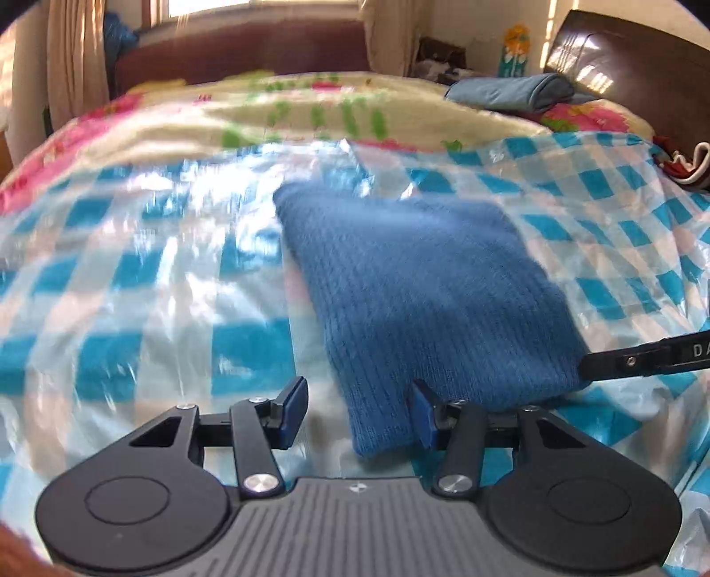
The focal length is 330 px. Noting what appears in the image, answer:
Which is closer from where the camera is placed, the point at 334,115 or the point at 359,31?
the point at 334,115

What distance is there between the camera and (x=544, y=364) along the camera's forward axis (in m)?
0.178

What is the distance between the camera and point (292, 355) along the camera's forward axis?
213mm

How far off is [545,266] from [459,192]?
0.155 meters

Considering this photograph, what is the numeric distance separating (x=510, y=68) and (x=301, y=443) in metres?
2.002

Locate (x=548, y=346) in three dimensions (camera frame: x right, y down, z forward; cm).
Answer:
(12.2, 2.5, 18.4)

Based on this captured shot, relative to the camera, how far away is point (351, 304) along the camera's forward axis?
0.189 meters

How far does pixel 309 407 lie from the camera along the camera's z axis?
19.0 cm

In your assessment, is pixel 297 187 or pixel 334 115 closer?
pixel 297 187

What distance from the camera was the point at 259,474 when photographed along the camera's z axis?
63 millimetres

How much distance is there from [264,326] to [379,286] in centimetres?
9.1

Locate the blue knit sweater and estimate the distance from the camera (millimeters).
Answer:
(426,284), 197 millimeters

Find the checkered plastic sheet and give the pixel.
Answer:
[133, 284]

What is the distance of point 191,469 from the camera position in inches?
2.34

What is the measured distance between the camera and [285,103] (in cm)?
53.2

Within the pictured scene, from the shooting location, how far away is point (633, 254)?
0.357 m

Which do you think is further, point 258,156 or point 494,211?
point 258,156

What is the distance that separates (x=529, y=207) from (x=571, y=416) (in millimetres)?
296

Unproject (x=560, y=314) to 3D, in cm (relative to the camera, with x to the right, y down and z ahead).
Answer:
(13.8, 0.5, 19.4)
